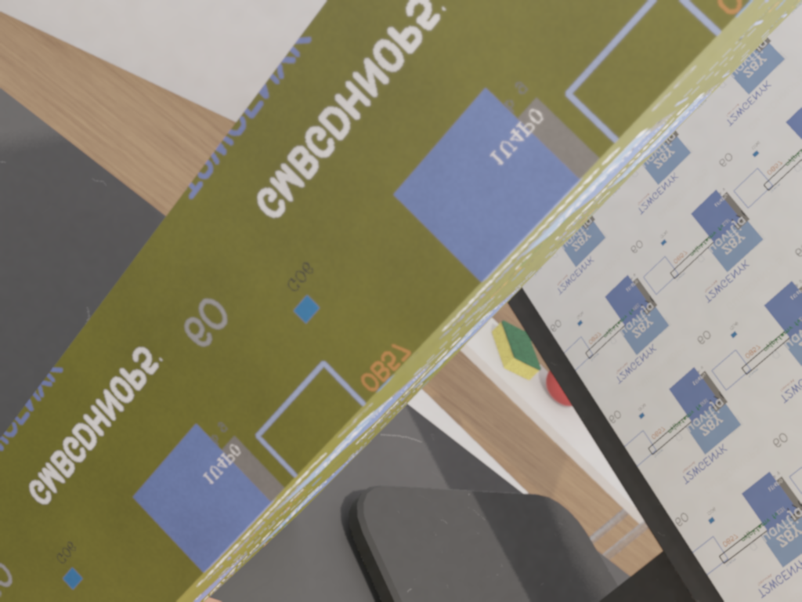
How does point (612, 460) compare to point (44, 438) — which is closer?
point (44, 438)

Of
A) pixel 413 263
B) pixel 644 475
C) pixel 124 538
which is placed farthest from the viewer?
pixel 644 475

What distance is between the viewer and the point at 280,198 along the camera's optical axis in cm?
20.8

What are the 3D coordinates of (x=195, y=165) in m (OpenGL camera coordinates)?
(-0.481, 0.316, -2.608)

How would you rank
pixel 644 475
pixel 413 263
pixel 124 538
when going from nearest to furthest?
pixel 413 263
pixel 124 538
pixel 644 475

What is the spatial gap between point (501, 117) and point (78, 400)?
0.11 metres

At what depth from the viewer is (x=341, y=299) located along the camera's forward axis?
0.685ft

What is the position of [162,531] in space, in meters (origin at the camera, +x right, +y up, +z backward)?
(-0.051, -0.049, -0.239)

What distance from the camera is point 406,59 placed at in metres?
0.19

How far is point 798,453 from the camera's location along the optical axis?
433mm

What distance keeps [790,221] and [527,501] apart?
0.680ft

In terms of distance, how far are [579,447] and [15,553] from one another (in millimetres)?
1666

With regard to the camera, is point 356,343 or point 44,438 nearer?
point 356,343

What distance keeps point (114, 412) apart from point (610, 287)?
312mm

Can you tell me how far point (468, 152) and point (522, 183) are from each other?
0.01 metres

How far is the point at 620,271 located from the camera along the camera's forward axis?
502 mm

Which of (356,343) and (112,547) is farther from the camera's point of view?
(112,547)

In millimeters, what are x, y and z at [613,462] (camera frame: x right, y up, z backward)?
(93, -71, -489)

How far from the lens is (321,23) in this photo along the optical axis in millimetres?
196

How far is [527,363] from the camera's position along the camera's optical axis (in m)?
1.89

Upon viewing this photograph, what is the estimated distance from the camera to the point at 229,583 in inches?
16.43

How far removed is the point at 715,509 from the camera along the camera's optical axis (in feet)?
1.49

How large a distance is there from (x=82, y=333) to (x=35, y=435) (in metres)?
0.03
